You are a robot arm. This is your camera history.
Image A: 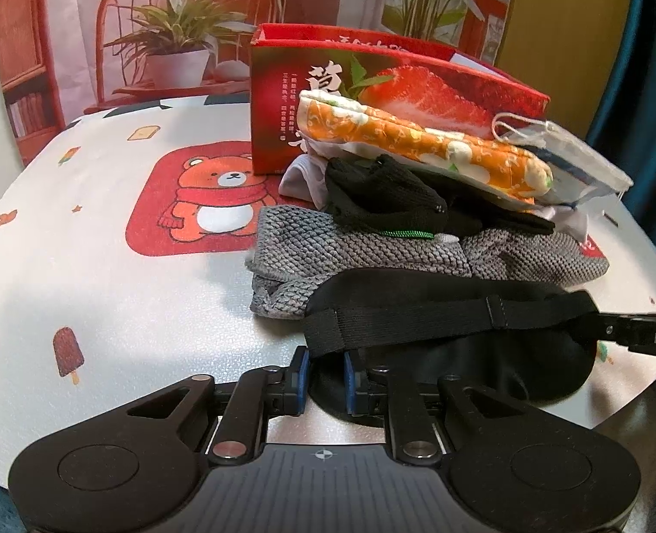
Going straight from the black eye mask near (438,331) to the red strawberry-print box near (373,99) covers 20 centimetres.
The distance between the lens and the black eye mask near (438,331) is 15 centimetres.
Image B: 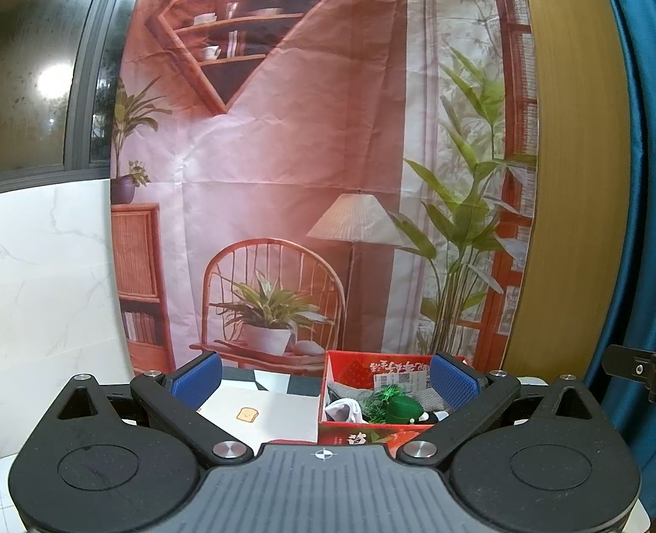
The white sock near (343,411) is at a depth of 47 centimetres.
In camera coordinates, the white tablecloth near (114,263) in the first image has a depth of 20 centimetres.
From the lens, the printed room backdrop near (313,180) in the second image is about 76 centimetres away.
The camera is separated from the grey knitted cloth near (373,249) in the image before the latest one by 17 centimetres.
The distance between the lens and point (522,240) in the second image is 75 centimetres.
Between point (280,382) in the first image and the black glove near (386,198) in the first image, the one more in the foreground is point (280,382) in the first image.
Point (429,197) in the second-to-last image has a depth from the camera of 17 centimetres.
